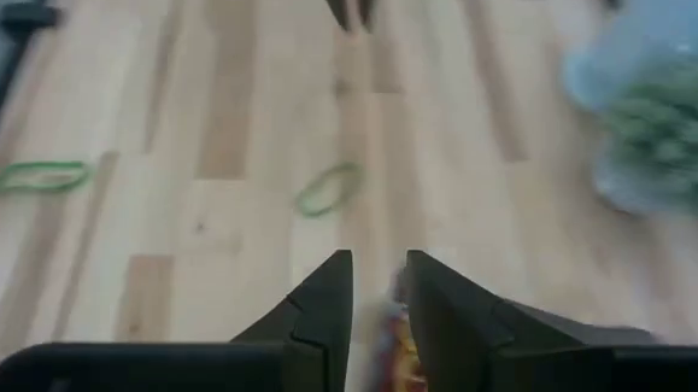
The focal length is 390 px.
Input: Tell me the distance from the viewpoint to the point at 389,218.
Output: 37.6cm
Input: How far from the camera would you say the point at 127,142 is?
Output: 37.1cm
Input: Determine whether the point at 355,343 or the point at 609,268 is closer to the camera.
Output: the point at 355,343
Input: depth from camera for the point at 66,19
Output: 42.7cm
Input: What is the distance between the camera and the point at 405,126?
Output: 42.4cm
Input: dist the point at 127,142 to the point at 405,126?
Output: 27.9cm
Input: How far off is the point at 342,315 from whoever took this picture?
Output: 7.7cm
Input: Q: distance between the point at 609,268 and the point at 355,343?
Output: 26.2cm
